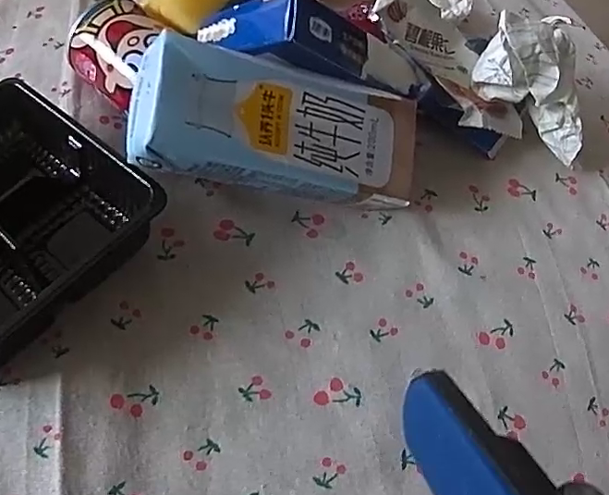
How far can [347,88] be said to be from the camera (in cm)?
22.6

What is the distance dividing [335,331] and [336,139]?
77 mm

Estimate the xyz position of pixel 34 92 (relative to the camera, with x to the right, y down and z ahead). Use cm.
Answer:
(-12.2, -7.1, 23.3)

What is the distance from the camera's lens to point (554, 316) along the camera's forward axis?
249mm

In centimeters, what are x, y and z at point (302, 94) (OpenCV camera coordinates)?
(0.1, -5.9, 21.7)

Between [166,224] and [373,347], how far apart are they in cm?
10.6

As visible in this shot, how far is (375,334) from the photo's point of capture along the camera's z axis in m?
0.23

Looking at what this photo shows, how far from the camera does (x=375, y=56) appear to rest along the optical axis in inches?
9.37

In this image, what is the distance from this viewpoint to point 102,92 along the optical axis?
0.26 metres

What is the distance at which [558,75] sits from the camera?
241 millimetres

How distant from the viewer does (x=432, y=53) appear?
0.957 ft

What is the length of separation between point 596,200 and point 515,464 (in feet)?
0.83

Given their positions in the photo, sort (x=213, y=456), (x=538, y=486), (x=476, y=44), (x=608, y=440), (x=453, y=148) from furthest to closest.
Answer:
(x=476, y=44), (x=453, y=148), (x=608, y=440), (x=213, y=456), (x=538, y=486)

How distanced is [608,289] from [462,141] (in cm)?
11.1

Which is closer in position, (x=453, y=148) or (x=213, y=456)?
(x=213, y=456)

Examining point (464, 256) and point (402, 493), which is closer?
point (402, 493)

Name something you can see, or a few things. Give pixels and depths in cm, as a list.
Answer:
- milk carton [264,136]: 20.9 cm

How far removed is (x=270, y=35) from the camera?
206 mm
